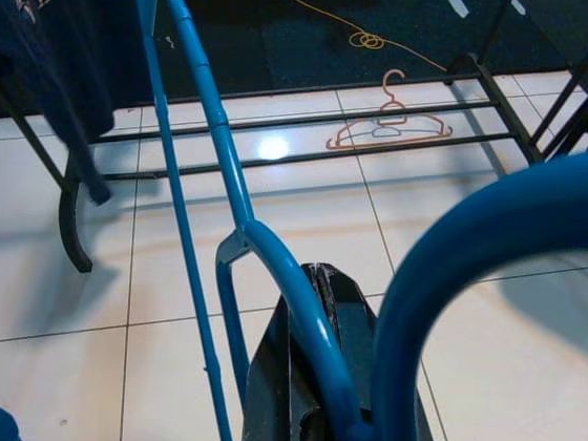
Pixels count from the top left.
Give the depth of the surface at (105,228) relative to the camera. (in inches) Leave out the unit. 36.4
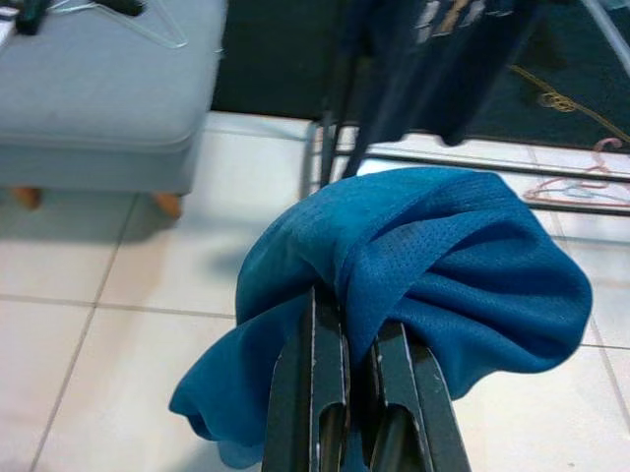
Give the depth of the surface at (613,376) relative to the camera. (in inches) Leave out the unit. 33.9
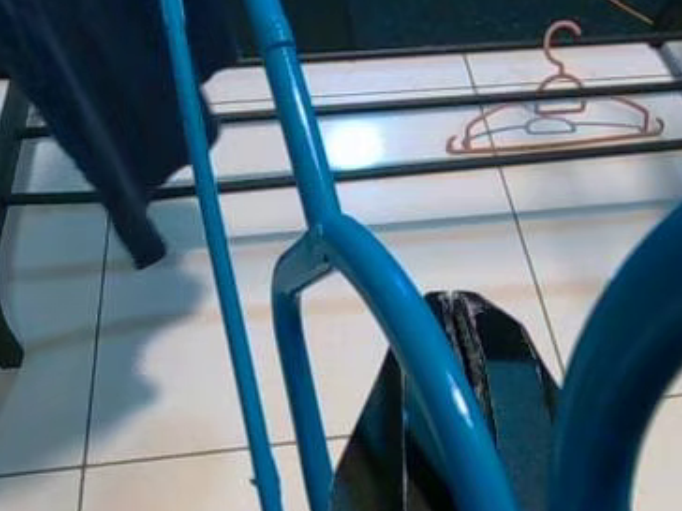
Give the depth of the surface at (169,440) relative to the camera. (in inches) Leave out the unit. 33.9
